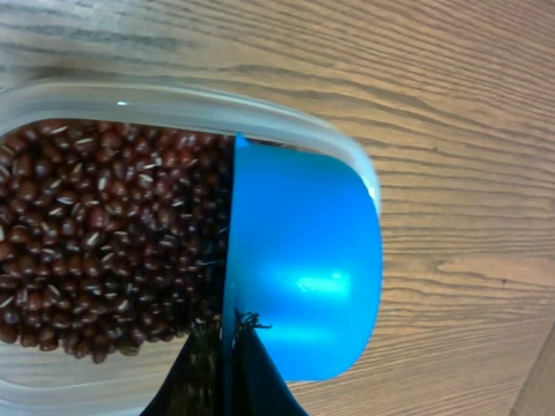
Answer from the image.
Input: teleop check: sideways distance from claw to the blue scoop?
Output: 2.0 cm right
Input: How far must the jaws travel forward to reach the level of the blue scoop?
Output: 1.8 cm
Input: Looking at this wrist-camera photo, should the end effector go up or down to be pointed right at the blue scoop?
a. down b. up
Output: b.
